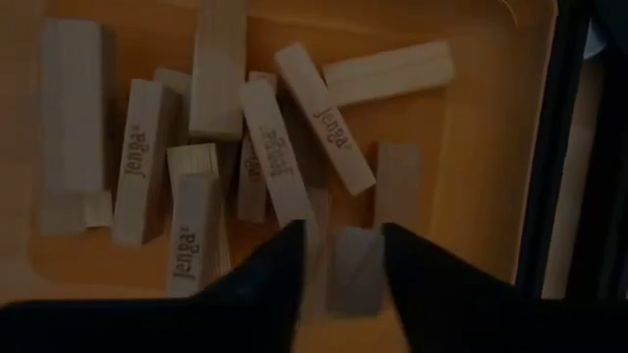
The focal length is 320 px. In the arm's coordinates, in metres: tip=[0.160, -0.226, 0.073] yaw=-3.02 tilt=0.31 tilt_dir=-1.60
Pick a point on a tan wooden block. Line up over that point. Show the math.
Tan wooden block: at (299, 74)
Going straight down, the gripper lands at: (345, 228)
Offset right in the picture ~ -0.017 m
Offset up in the picture ~ 0.065 m
Picture right, in the arm's axes = (cos(yaw), sin(yaw)) = (cos(-3.02), sin(-3.02)) = (-0.993, -0.121)
Picture up, in the arm's axes = (-sin(yaw), cos(yaw)) = (0.121, -0.993)
Move = offset right * picture right + offset up * picture up = -0.017 * (-0.993, -0.121) + 0.065 * (0.121, -0.993) = (0.025, -0.062) m
New position = tip + move = (0.160, -0.226) + (0.025, -0.062) = (0.185, -0.288) m
Distance to move = sqrt(0.025**2 + (-0.062)**2) = 0.067 m
Lined up before the move (within 0.02 m)? 0.067 >= 0.02, so no
